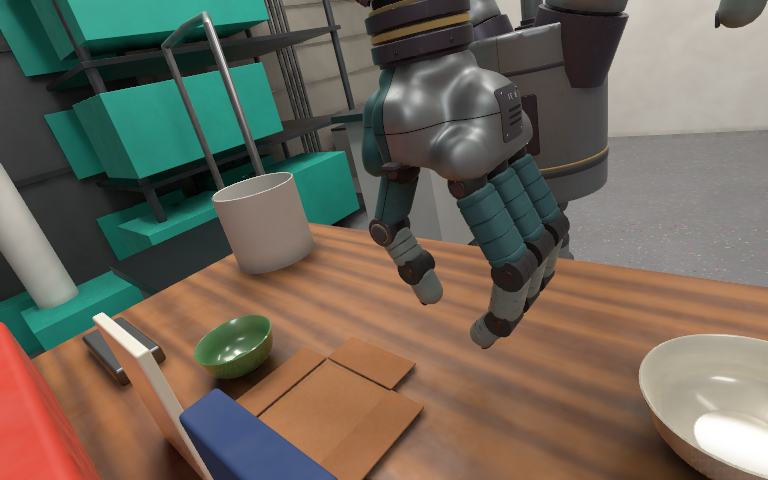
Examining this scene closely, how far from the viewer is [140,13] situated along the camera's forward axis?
205.1 centimetres

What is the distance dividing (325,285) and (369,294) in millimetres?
107

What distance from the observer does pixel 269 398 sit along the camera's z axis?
1.687 feet

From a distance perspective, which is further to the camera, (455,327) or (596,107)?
(596,107)

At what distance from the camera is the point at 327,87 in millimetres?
4730

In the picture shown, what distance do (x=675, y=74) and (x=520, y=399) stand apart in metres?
4.149

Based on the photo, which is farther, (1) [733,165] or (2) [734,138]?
(2) [734,138]

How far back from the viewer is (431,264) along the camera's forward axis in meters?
0.459

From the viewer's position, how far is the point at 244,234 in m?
0.847

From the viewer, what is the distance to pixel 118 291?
229.8cm

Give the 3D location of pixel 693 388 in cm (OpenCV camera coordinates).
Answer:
(29.2, 14.0, 38.5)

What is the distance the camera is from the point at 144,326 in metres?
0.779

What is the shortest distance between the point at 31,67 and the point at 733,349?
3.489 meters

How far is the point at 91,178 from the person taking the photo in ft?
9.327

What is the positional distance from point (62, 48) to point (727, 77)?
4.603m

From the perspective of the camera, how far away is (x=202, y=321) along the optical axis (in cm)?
74.7

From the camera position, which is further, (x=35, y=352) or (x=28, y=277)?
(x=35, y=352)

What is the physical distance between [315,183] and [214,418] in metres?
2.807

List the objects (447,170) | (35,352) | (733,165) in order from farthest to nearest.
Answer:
1. (733,165)
2. (35,352)
3. (447,170)

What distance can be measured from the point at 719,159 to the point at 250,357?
361.8cm

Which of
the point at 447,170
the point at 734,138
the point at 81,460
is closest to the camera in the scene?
the point at 447,170

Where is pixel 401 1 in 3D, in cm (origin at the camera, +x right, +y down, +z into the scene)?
(1.2, -17.0, 29.1)

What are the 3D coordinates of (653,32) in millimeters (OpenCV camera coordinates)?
(2277, -1753, 3450)
